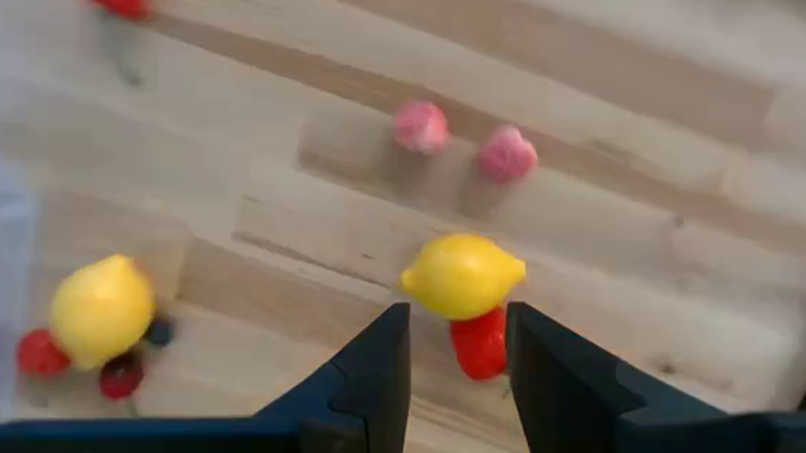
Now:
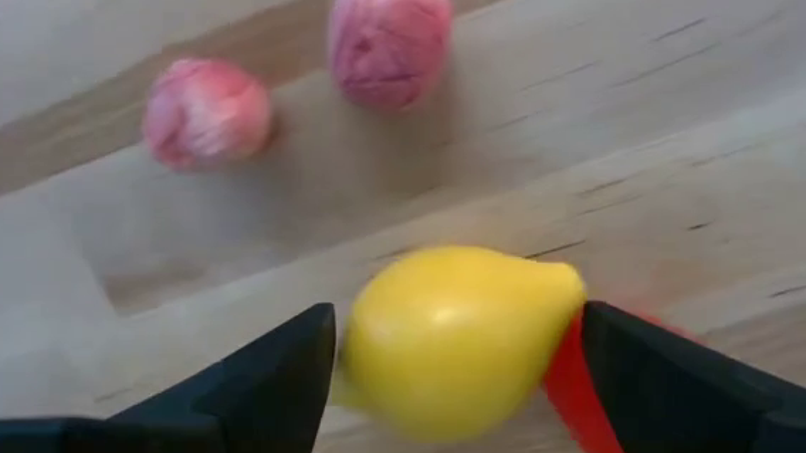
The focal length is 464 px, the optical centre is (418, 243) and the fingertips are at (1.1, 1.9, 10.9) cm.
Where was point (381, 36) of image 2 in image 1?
[510, 156]
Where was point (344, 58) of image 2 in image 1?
[492, 153]
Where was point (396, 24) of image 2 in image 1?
[518, 157]
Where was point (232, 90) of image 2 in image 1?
[443, 128]
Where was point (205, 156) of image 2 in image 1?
[421, 148]
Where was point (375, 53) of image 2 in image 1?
[504, 160]
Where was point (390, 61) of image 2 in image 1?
[506, 166]
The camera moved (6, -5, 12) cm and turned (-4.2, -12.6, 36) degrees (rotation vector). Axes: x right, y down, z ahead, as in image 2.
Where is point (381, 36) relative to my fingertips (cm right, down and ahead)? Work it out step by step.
Match in image 1: (510, 156)
Lens distortion: small
With the camera's turn undone = (510, 156) rotated by (4.2, 12.6, -36) degrees = (531, 43)
Disparity in x = 531 - 381 = 150 px
Pixels from centre = 531 - 418 = 113 px
Depth = (focal length * move right - pixels from centre * move ahead) / disparity = (464 * 6 - 113 * 12) / 150 = (2784 - 1356) / 150 = 1428 / 150 = 9.5 cm
Right of the camera = (x - centre x) * depth / focal length = (381 - 418) * 9.5 / 464 = -0.8 cm
Down from the camera = (y - centre y) * depth / focal length = (36 - 243) * 9.5 / 464 = -4.2 cm
Offset = (right, down, depth) - fingertips = (-0.8, -4.2, 9.5) - (1.1, 1.9, 10.9) = (-1.9, -6.1, -1.4) cm
Between the fingers? no
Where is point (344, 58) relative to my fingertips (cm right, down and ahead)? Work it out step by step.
Match in image 1: (492, 153)
Lens distortion: small
With the camera's turn undone = (492, 153) rotated by (4.2, 12.6, -36) degrees = (513, 54)
Disparity in x = 513 - 344 = 169 px
Pixels from centre = 513 - 418 = 95 px
Depth = (focal length * move right - pixels from centre * move ahead) / disparity = (464 * 6 - 95 * 12) / 169 = (2784 - 1140) / 169 = 1644 / 169 = 9.7 cm
Right of the camera = (x - centre x) * depth / focal length = (344 - 418) * 9.7 / 464 = -1.5 cm
Down from the camera = (y - centre y) * depth / focal length = (58 - 243) * 9.7 / 464 = -3.9 cm
Offset = (right, down, depth) - fingertips = (-1.5, -3.9, 9.7) - (1.1, 1.9, 10.9) = (-2.6, -5.8, -1.2) cm
Between the fingers? no
